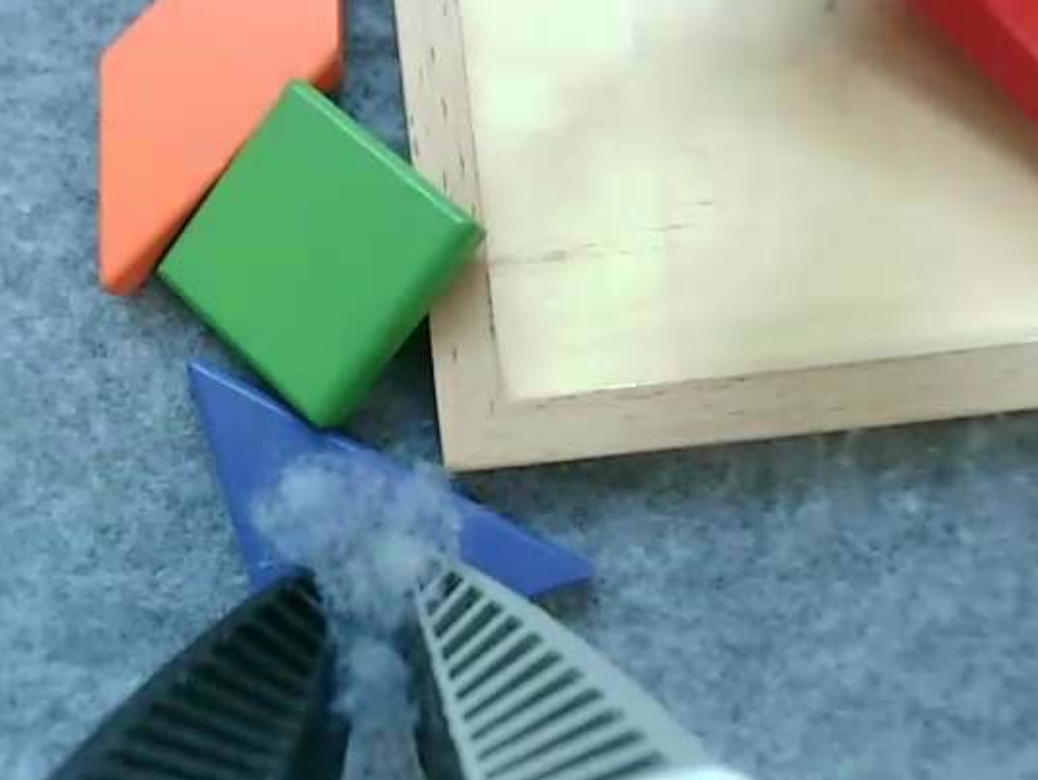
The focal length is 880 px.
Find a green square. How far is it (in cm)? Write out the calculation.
Position in the image: (323, 246)
Edge pixels: (241, 352), (392, 154)
Size in pixels = sqrt((392 - 241)^2 + (352 - 154)^2) = 249 px
Real size ≈ 3.4 cm
Distance from the camera = focal length * real size / size in pixels = 880 * 3.4 / 249 = 12.0 cm
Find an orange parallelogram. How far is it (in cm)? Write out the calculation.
Position in the image: (245, 22)
Edge pixels: (128, 28), (241, 140)
Size in pixels = sqrt((241 - 128)^2 + (140 - 28)^2) = 159 px
Real size ≈ 2.4 cm
Distance from the camera = focal length * real size / size in pixels = 880 * 2.4 / 159 = 13.3 cm
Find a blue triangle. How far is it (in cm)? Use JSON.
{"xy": [259, 438], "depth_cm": 12.4}
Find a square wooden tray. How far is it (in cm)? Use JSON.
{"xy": [768, 214], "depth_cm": 13.0}
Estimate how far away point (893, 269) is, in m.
0.13
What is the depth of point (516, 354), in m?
0.13
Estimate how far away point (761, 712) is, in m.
0.13
